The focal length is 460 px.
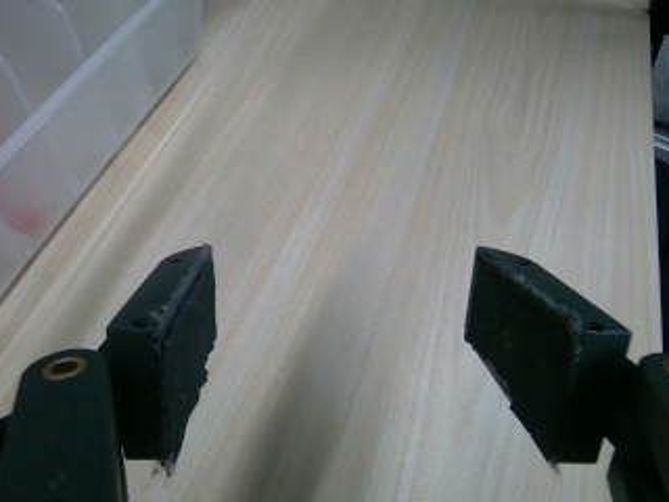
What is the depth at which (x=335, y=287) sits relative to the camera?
0.167m

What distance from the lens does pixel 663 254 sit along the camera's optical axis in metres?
0.285

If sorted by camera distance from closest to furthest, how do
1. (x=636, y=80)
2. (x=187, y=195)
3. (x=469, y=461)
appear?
(x=469, y=461), (x=187, y=195), (x=636, y=80)

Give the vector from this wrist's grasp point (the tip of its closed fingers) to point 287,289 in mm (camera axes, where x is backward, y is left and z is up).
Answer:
(-50, 19, -6)

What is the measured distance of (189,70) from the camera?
0.208 meters

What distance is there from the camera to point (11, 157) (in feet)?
0.367

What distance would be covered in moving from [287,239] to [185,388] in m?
0.101

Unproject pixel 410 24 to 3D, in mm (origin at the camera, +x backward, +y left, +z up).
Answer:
(-252, -41, 125)

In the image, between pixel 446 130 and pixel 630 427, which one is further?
pixel 446 130

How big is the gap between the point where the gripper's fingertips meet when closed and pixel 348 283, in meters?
0.055

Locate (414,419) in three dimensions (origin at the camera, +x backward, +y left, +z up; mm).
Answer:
(-150, -26, -55)

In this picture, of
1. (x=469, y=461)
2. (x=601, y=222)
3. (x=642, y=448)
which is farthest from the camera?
(x=601, y=222)

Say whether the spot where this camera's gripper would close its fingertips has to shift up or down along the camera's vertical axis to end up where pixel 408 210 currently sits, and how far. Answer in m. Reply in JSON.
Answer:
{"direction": "up", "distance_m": 0.024}

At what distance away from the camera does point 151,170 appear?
0.177m

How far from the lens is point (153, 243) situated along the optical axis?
162 mm

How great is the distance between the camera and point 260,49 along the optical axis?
0.730ft

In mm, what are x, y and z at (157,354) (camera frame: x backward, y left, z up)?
(-66, 26, -15)

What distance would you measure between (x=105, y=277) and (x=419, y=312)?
4.43 inches

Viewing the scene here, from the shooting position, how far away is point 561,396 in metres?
0.075

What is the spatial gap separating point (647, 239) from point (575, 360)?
16.7cm

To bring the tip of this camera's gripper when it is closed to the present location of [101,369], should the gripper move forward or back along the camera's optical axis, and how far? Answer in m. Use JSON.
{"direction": "back", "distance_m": 0.051}

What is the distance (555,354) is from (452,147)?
150mm

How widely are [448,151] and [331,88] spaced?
0.063 meters

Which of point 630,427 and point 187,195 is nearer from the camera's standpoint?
point 630,427

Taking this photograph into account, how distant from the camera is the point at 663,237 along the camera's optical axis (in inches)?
11.37

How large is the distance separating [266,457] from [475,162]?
15.2cm

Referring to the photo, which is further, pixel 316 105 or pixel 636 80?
pixel 636 80
